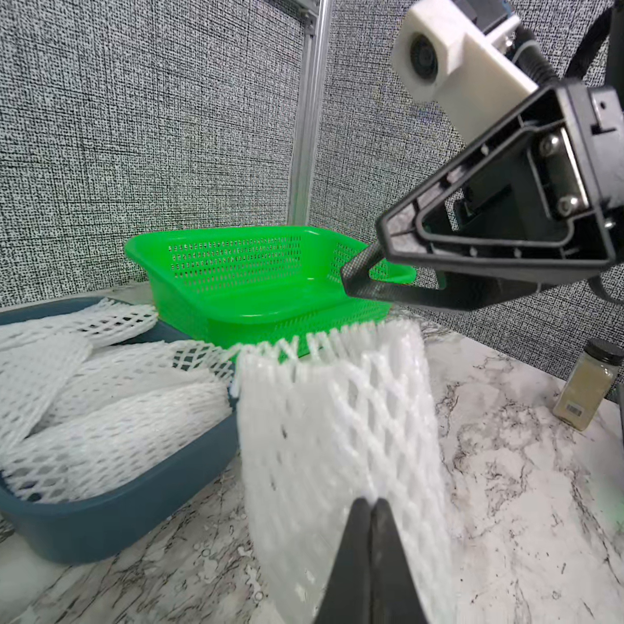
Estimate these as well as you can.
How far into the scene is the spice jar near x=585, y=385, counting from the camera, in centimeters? About 43.4 cm.
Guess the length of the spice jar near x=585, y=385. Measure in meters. About 0.109 m.
